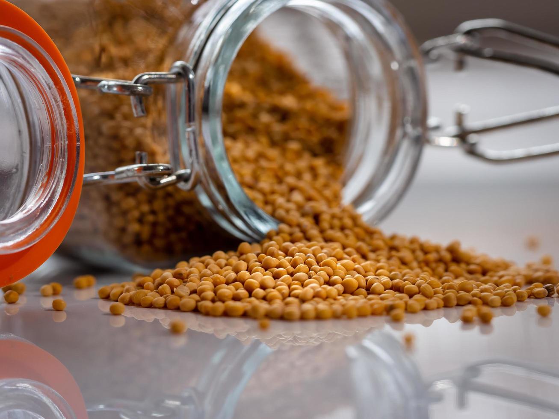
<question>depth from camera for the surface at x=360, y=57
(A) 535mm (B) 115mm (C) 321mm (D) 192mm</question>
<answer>D</answer>
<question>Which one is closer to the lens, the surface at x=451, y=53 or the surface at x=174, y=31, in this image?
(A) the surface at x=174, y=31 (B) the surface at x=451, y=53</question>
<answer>A</answer>
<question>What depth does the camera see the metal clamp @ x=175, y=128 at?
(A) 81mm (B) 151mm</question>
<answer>B</answer>
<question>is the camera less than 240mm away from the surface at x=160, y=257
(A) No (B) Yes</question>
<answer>B</answer>
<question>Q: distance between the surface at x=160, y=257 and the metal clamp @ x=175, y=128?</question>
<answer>23mm</answer>
